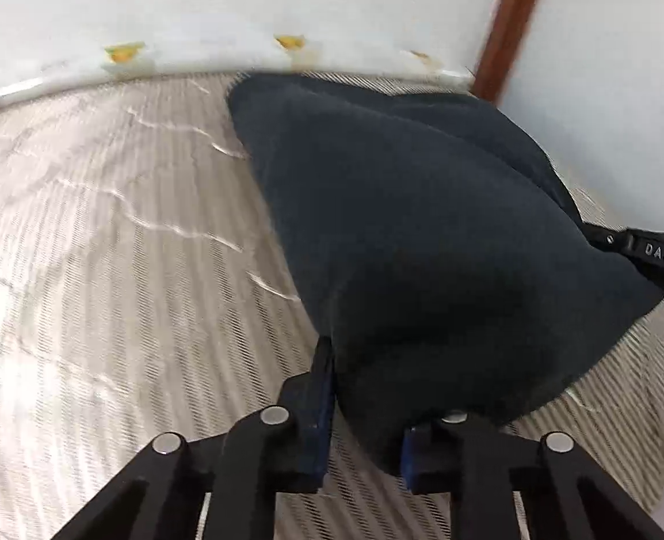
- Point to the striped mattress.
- (x=78, y=260)
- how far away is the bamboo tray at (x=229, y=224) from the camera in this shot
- I can't tell, because I don't see any bamboo tray.
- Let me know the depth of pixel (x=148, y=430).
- Close to 4.9 inches.
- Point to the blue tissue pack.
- I don't see the blue tissue pack anywhere in the frame.
